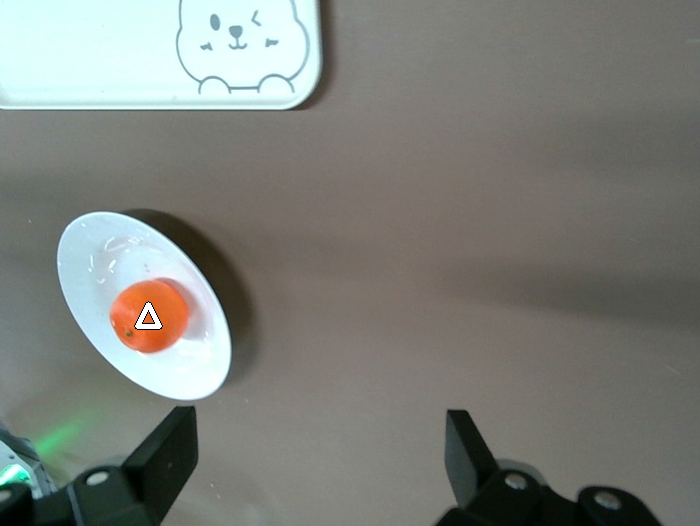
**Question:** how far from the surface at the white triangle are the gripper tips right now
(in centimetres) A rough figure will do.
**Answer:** Approx. 31 cm.

